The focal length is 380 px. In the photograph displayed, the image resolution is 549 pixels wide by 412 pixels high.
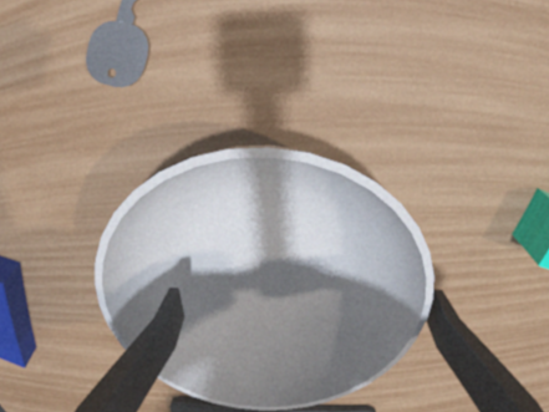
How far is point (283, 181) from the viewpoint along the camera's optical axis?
0.156 meters

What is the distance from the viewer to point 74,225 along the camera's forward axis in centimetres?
17.7

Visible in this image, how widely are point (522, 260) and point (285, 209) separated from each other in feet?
0.460

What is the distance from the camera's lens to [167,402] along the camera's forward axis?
0.809 ft

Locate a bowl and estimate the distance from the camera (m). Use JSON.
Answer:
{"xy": [268, 275], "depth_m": 0.184}

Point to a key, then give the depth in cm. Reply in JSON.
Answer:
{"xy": [122, 36], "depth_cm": 13.3}

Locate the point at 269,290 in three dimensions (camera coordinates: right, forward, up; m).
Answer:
(-0.003, 0.189, -0.043)

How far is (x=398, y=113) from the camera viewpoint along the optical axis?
5.91 inches

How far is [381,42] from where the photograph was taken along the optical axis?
0.449 ft

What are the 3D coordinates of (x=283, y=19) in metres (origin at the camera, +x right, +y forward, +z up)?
(0.003, 0.134, 0.072)

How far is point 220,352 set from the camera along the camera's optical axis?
0.185 meters

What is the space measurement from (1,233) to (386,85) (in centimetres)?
21.4

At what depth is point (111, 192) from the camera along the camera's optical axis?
169mm

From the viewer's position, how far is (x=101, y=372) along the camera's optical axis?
233 mm
